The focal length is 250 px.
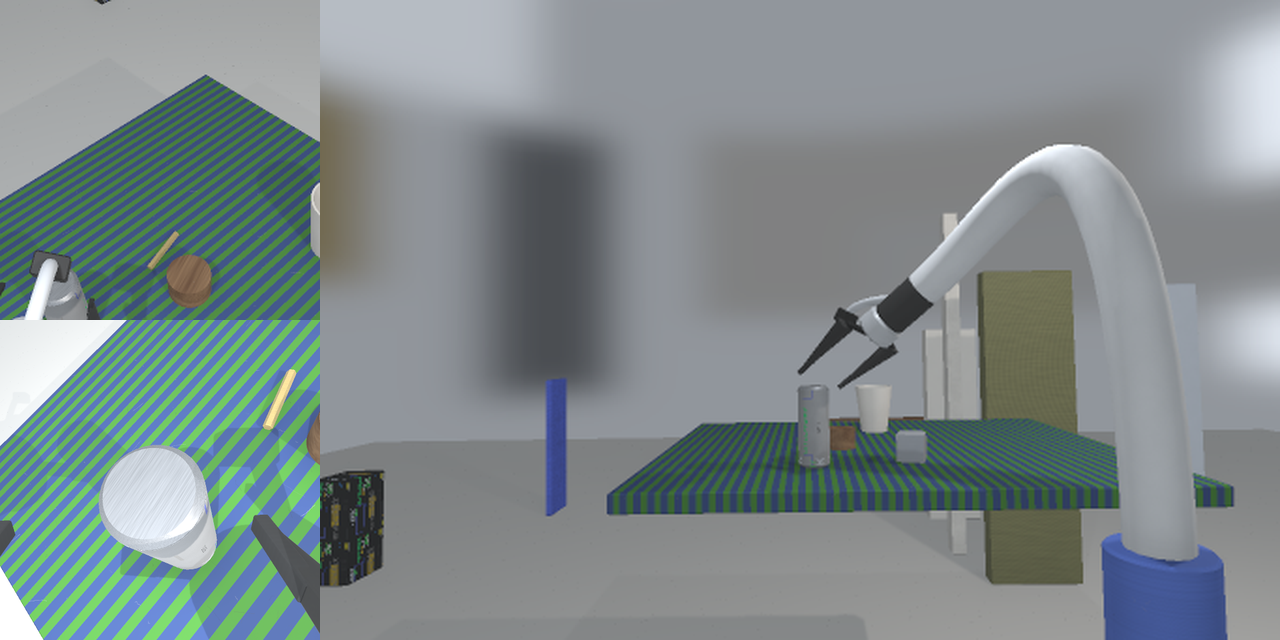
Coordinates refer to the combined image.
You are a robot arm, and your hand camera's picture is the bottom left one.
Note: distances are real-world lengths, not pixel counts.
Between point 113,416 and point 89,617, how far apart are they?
22.9 cm

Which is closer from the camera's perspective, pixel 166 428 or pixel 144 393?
pixel 166 428

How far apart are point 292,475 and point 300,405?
7.8cm

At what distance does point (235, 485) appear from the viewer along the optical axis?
243mm

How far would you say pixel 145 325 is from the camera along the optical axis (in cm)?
37.2

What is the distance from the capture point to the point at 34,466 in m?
0.317

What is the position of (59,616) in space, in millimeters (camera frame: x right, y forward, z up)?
(-97, 235, -132)

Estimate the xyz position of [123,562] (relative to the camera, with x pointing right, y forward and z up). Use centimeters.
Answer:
(-3.6, 24.0, -8.0)

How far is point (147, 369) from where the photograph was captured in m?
0.334

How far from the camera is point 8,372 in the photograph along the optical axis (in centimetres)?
167.8

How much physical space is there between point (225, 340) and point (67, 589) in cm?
34.6

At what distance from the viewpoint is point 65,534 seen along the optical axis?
0.877 feet

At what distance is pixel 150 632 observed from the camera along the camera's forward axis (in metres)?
0.211

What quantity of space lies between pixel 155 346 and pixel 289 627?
1.161 ft

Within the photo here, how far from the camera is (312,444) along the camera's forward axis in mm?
227
